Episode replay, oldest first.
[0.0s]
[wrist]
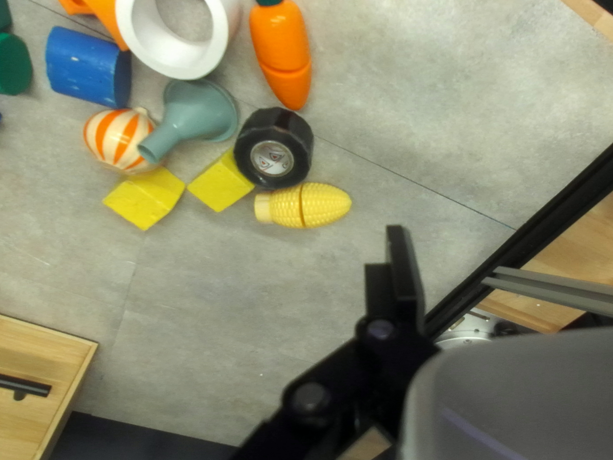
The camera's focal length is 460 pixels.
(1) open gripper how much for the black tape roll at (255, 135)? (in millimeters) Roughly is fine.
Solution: approx. 54 mm
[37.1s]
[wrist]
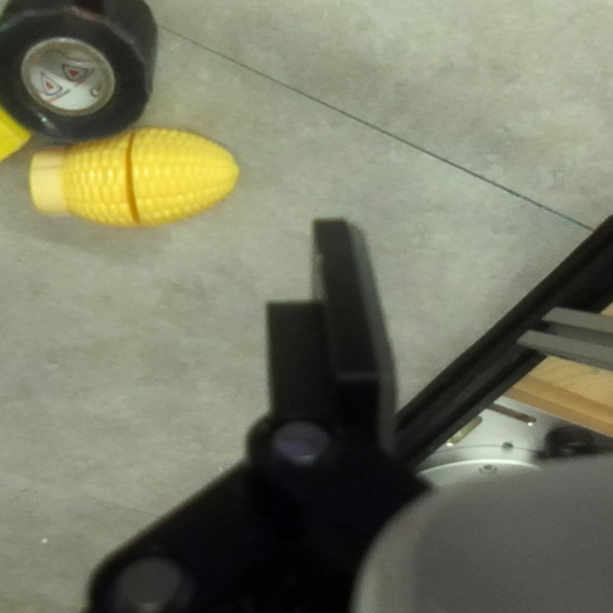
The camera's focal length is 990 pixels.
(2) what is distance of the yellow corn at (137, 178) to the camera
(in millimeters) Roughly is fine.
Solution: approx. 362 mm
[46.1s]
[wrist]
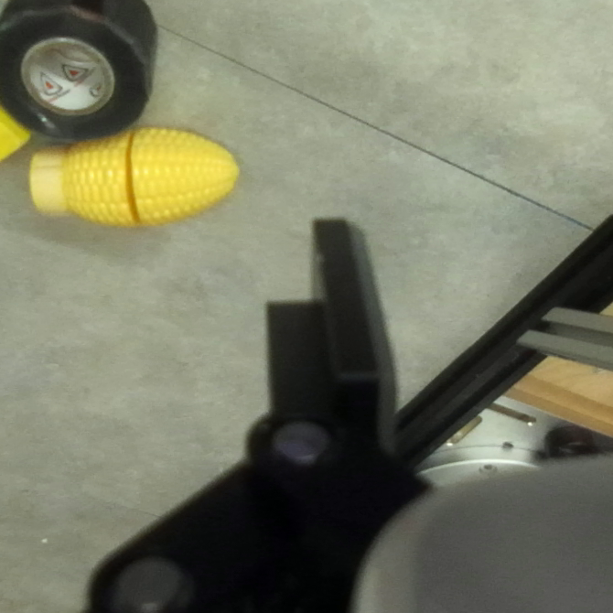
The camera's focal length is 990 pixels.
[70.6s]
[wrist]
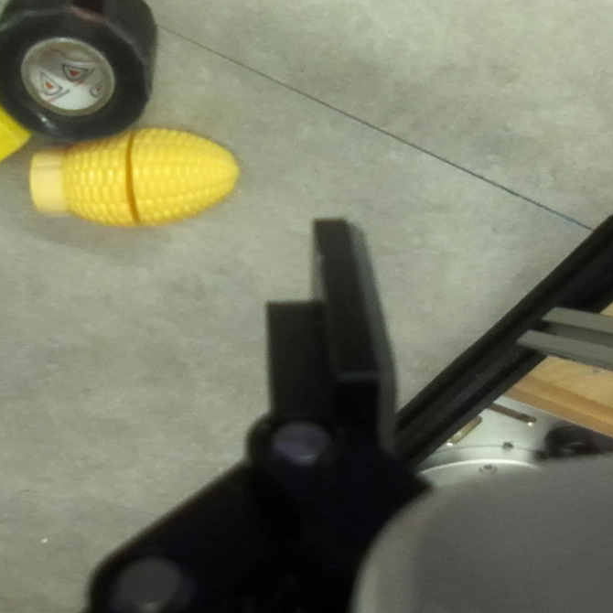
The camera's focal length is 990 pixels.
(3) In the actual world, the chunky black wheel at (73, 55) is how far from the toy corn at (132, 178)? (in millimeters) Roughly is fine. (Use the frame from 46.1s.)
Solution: approx. 53 mm
